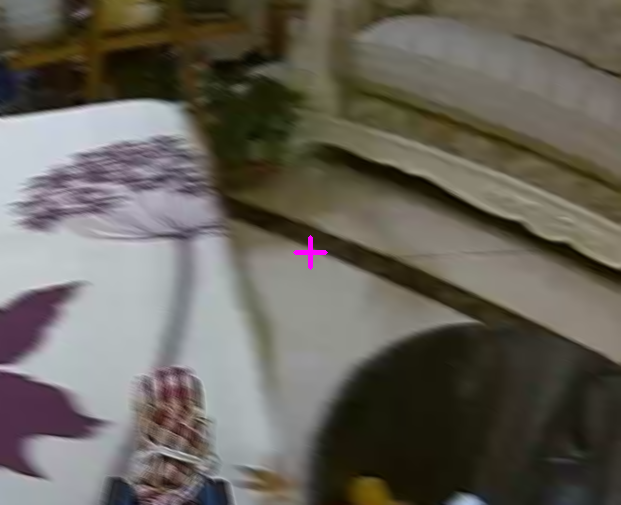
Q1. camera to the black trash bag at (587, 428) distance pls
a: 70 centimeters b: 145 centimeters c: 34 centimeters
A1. c: 34 centimeters

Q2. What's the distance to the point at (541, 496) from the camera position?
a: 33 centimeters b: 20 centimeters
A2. a: 33 centimeters

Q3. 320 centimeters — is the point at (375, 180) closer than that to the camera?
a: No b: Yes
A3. b: Yes

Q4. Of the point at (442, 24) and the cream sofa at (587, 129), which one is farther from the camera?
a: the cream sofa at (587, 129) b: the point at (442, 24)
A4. b: the point at (442, 24)

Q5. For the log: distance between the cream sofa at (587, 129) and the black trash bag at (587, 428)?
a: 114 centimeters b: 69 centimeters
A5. a: 114 centimeters

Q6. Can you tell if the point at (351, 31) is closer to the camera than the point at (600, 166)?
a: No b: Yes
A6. a: No

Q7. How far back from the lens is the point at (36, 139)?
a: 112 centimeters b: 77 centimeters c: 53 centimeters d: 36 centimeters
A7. d: 36 centimeters

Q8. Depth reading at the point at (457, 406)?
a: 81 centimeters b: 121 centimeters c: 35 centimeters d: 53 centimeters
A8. c: 35 centimeters

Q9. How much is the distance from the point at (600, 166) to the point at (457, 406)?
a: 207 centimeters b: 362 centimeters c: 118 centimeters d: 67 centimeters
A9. c: 118 centimeters

